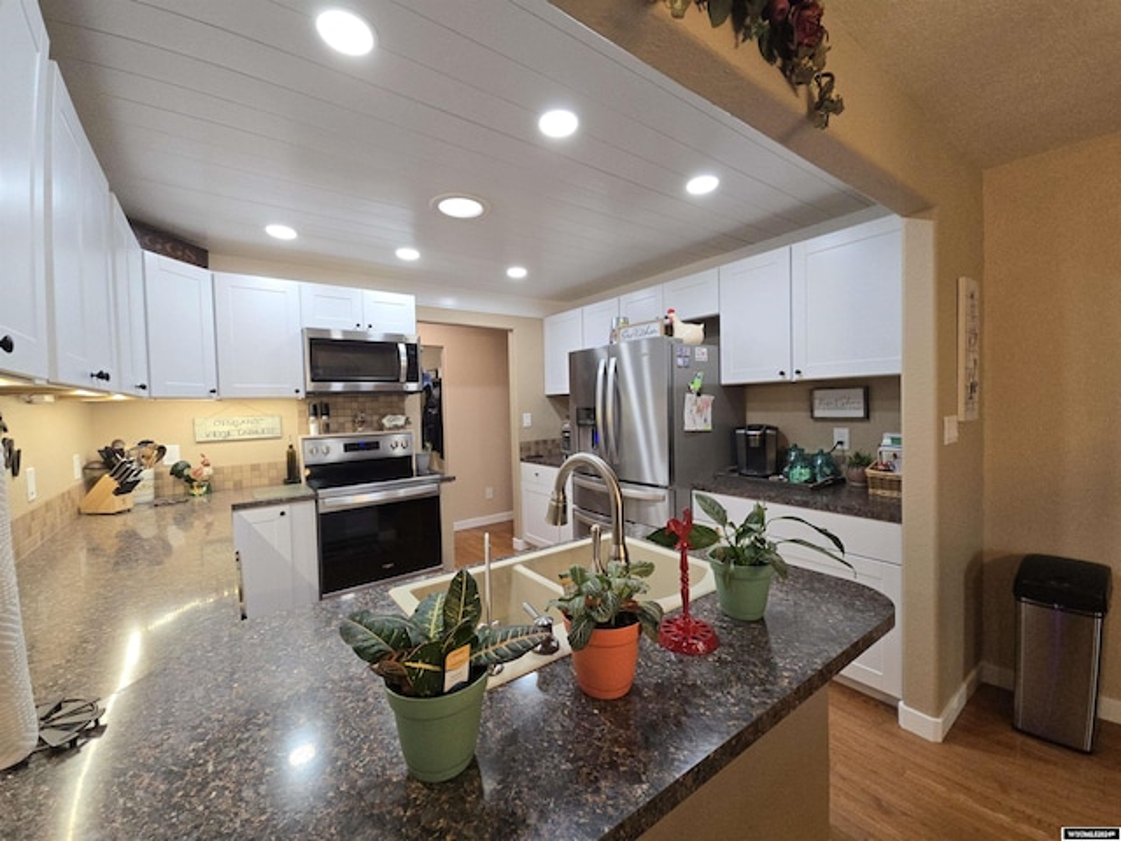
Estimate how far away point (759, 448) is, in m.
2.750
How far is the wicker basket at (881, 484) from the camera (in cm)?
215.2
